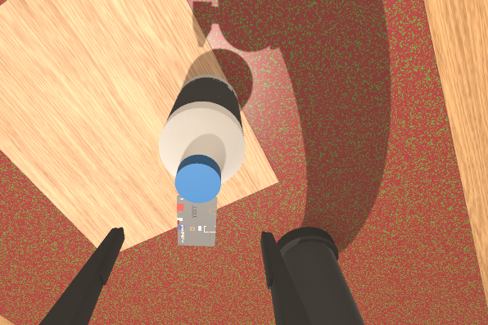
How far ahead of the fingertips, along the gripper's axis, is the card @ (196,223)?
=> 24cm
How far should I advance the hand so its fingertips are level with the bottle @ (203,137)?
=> 10cm
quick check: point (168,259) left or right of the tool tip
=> left
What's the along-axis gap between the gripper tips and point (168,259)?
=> 24cm
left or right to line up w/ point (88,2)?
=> left
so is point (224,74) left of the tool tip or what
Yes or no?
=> no
